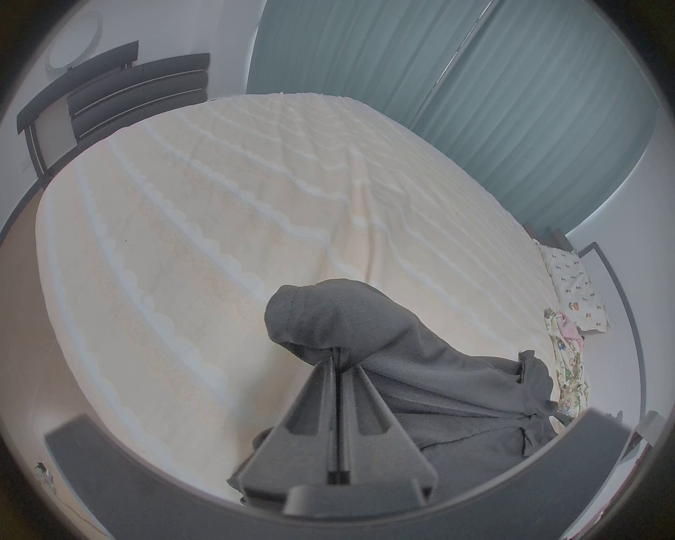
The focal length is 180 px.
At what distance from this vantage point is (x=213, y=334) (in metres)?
0.119

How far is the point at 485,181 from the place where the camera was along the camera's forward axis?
108.9 cm

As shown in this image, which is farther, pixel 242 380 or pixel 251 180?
pixel 251 180

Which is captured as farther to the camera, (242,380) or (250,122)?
(250,122)

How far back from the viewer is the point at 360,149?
1.253 ft

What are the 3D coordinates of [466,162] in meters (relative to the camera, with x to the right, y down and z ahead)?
(0.977, -0.815, 1.071)

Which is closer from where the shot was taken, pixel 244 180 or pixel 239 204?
pixel 239 204

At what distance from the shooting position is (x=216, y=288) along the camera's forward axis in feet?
0.452

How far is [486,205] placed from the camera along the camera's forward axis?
648 mm

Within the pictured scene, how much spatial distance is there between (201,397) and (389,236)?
0.266 metres

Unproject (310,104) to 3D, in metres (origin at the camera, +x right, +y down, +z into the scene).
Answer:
(-0.091, -0.570, 0.491)

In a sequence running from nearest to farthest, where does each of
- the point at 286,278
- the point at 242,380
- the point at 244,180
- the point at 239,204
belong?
the point at 242,380 → the point at 286,278 → the point at 239,204 → the point at 244,180

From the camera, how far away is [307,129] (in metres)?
0.357

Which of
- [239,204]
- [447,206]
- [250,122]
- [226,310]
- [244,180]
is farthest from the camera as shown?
[447,206]

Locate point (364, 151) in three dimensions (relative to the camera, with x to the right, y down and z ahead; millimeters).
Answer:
(66, -285, 389)

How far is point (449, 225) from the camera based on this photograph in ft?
1.153

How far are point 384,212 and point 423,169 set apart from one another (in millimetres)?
366

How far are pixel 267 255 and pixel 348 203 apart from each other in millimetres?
144

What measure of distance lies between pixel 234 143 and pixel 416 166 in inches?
18.87

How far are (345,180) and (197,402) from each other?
32.6cm

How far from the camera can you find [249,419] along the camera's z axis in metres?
0.099

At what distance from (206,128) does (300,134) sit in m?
0.194

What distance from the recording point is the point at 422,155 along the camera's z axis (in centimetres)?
59.7
